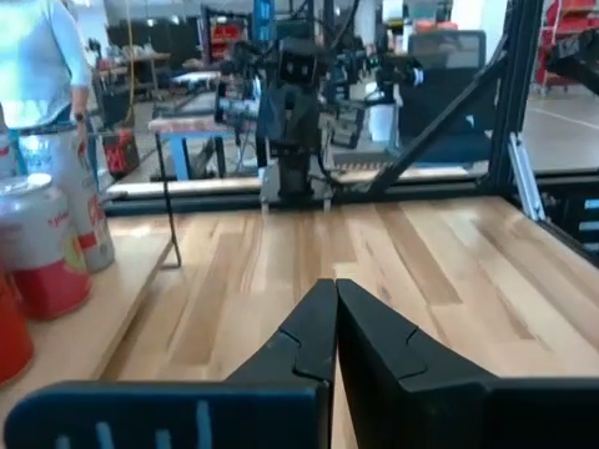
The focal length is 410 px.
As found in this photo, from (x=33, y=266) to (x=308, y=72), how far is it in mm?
358

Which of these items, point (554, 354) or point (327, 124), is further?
point (327, 124)

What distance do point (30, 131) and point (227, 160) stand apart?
2.65 metres

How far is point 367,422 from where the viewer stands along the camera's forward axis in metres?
0.07

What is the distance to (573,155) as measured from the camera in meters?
3.28

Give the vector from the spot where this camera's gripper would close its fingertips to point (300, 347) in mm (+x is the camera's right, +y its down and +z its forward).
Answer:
(-10, 0, -42)

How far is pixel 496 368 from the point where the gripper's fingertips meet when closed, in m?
0.31

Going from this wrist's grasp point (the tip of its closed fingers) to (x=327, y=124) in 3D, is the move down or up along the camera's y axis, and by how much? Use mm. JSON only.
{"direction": "up", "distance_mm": 147}

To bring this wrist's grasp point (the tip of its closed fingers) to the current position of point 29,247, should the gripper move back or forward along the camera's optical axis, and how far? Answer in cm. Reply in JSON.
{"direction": "forward", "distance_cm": 22.9}

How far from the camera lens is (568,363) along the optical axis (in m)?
0.35

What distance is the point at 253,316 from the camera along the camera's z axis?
43.9 centimetres

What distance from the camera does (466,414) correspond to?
40mm

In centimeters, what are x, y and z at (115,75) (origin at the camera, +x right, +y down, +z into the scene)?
(-184.4, -149.3, 403.8)

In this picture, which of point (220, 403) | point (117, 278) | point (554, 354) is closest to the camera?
point (220, 403)

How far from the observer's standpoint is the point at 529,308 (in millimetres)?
424

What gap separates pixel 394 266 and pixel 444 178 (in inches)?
12.88

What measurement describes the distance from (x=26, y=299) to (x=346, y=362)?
0.37 metres

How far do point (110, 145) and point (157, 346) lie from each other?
140.80 inches

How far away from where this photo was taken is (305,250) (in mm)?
575

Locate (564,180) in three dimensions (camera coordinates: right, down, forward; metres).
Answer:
(0.472, -0.079, 0.714)

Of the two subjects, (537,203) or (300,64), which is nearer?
(300,64)

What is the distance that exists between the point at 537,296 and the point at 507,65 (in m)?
0.38

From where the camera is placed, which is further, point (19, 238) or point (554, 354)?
point (554, 354)

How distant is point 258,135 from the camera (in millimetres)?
495

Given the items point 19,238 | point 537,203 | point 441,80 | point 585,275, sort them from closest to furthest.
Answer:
point 19,238 → point 585,275 → point 537,203 → point 441,80

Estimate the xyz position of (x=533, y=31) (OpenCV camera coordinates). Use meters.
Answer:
(0.352, -0.290, 0.604)

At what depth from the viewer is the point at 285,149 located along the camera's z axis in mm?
676
